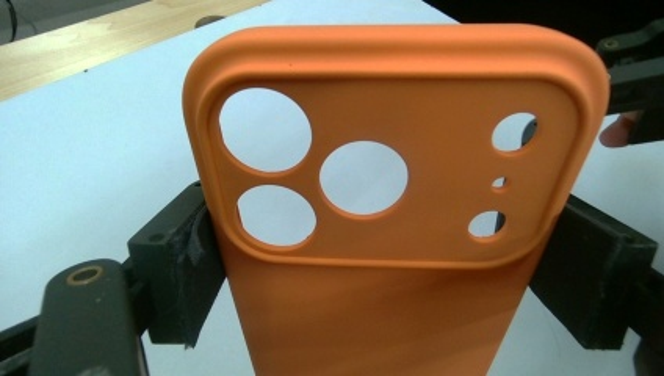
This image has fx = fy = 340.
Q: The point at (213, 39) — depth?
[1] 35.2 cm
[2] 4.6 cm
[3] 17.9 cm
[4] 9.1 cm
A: [1]
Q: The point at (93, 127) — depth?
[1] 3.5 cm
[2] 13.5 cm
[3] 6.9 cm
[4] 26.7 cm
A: [4]
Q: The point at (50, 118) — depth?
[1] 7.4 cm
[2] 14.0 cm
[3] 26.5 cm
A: [3]
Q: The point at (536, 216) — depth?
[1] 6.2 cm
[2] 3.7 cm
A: [1]
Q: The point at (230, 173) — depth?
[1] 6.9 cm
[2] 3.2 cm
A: [1]
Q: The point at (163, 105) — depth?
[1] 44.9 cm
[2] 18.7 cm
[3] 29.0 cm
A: [3]
